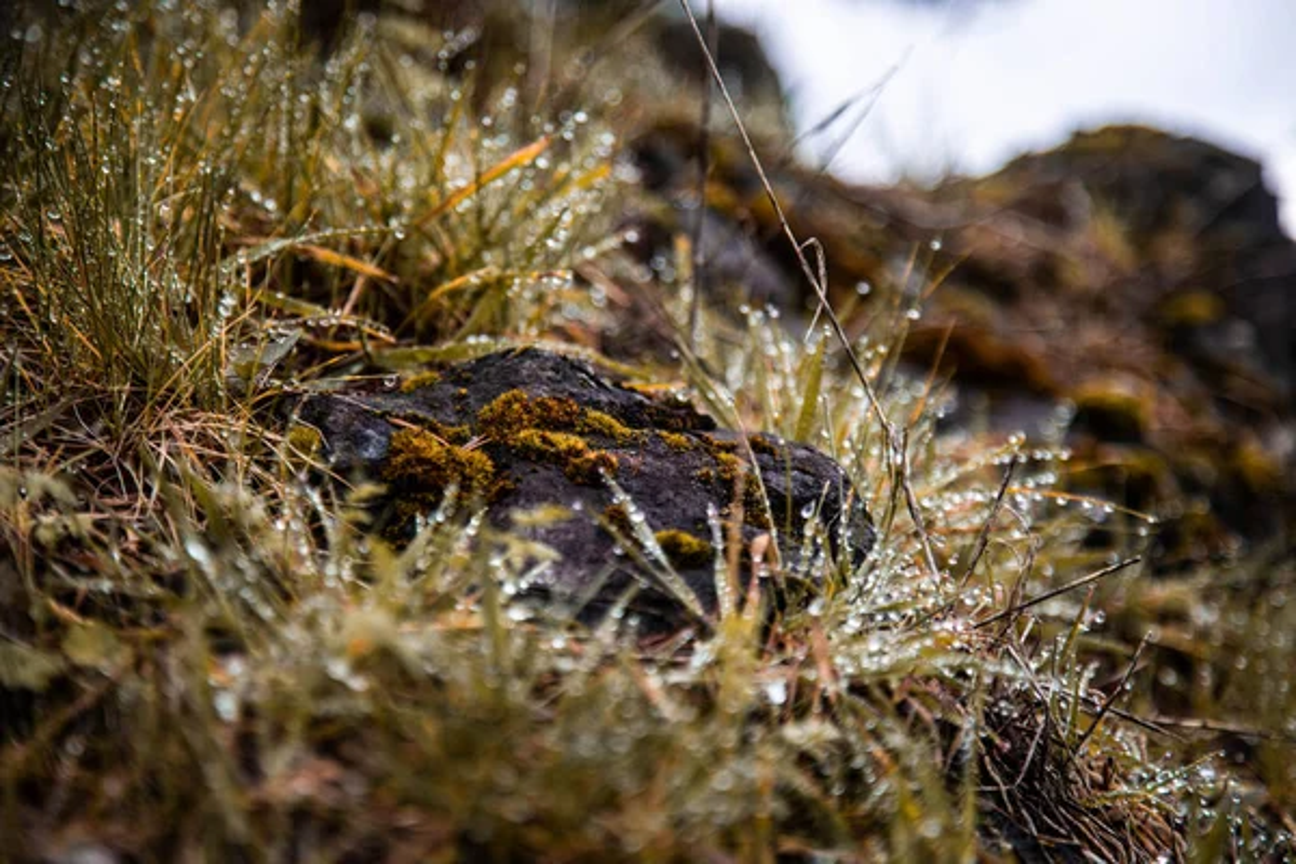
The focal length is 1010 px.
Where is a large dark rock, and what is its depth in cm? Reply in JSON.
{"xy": [575, 471], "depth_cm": 33.8}
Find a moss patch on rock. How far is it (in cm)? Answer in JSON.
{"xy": [435, 465], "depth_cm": 33.3}
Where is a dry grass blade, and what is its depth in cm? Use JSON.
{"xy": [1061, 590], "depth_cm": 31.9}
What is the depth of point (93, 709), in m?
0.247
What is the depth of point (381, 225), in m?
0.448
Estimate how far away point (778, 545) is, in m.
0.333
